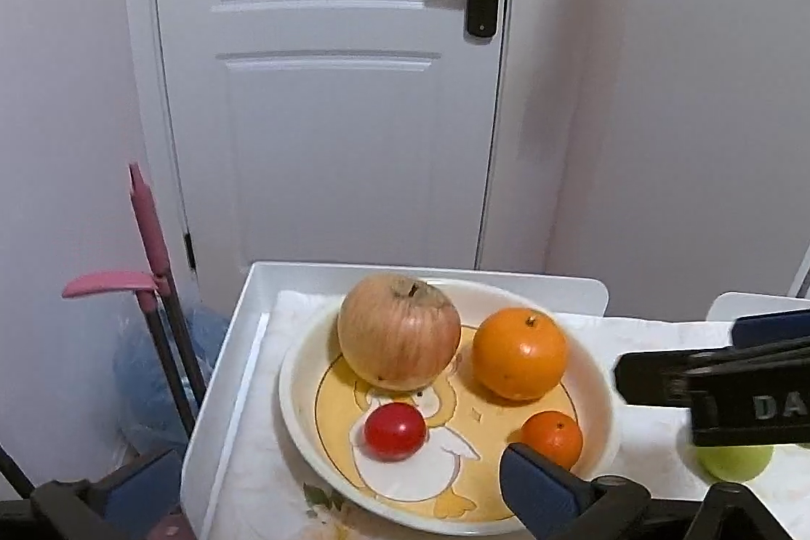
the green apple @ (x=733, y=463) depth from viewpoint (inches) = 10.1
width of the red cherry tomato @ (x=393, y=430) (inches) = 1.3
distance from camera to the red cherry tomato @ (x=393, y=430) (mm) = 285
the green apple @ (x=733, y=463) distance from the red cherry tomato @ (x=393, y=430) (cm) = 21.2
